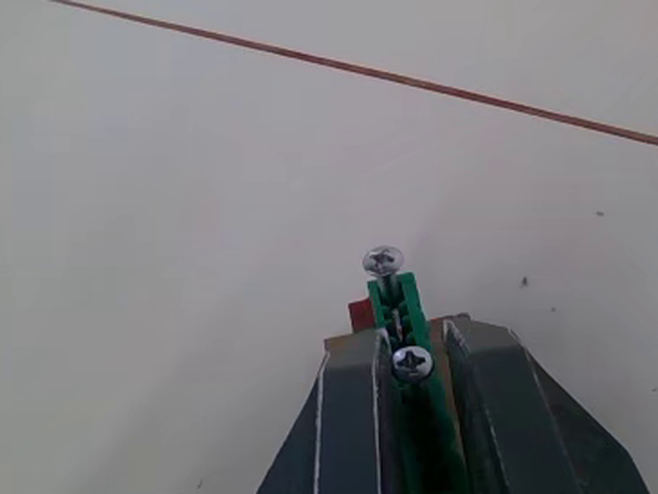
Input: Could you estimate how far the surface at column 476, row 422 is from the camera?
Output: The surface at column 476, row 422 sits about 72 millimetres away.
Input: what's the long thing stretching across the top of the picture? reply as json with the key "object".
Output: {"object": "thin reddish-brown line"}
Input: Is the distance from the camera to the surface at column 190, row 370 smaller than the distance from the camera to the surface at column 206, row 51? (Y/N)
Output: Y
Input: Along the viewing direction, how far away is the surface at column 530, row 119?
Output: Somewhere near 168 millimetres.
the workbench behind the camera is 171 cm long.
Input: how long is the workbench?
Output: the workbench is 171 cm long.
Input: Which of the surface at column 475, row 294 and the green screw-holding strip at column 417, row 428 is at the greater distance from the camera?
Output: The surface at column 475, row 294.
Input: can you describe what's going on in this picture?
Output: a dark gripper with two jaws is holding a green plastic piece that has two silver screws in it. behind it is a plain, pale surface with a few small dark specks. a thin reddish-brown line runs across the surface.
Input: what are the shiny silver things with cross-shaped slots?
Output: they're the heads of two phillips-style screws.
